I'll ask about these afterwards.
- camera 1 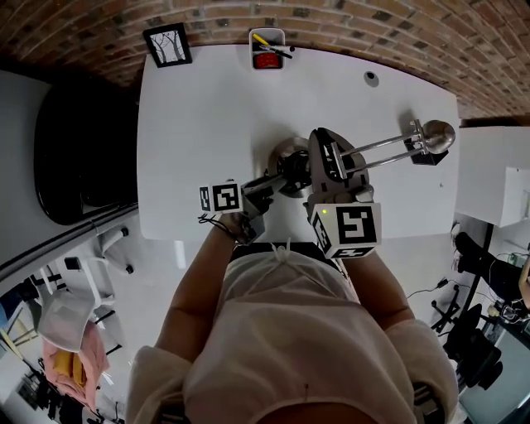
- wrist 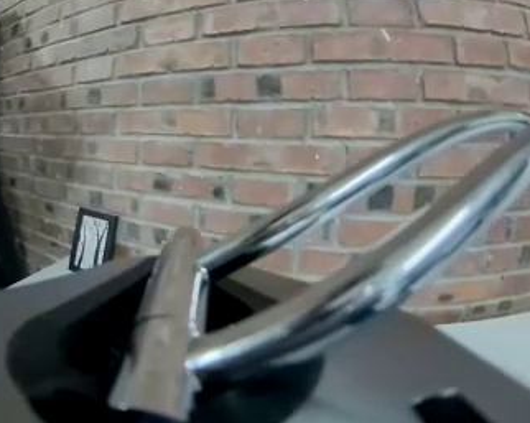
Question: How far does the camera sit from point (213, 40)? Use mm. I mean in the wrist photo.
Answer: Approx. 348 mm

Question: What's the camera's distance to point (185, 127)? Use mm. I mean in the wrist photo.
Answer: Approx. 401 mm

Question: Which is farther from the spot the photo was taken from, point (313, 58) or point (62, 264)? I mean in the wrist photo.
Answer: Point (62, 264)

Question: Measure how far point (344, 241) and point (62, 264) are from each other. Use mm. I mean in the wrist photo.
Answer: Approx. 598 mm

